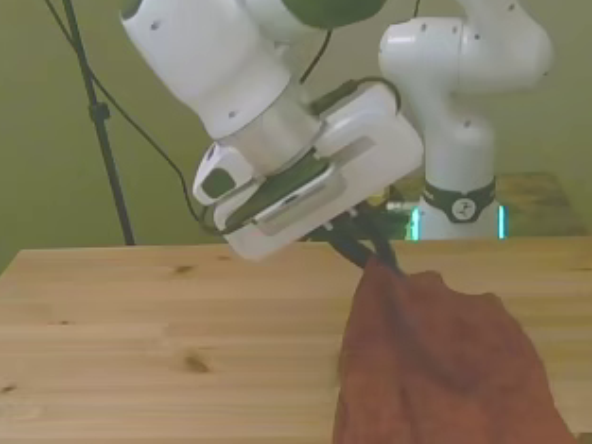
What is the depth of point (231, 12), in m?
0.57
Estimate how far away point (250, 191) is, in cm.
65.7
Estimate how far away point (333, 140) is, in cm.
63.8
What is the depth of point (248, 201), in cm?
67.9
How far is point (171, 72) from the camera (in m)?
0.58
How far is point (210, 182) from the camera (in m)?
0.65
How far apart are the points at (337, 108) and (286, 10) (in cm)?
9.2
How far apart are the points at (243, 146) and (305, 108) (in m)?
0.06
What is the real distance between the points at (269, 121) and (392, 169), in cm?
11.8
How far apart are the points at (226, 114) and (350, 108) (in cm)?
10.5
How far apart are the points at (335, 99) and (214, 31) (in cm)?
11.6
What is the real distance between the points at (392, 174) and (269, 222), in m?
0.12
